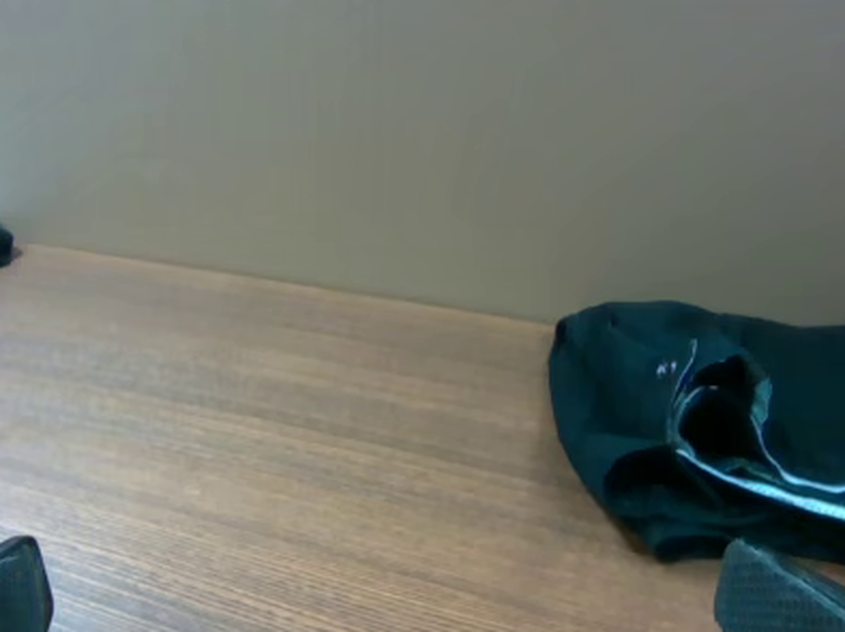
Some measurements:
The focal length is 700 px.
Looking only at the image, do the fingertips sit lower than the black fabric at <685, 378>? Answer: yes
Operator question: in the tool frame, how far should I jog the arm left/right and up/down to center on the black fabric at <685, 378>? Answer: 15.8 centimeters right, 12.0 centimeters down
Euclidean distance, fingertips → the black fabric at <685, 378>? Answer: 33.4 centimeters
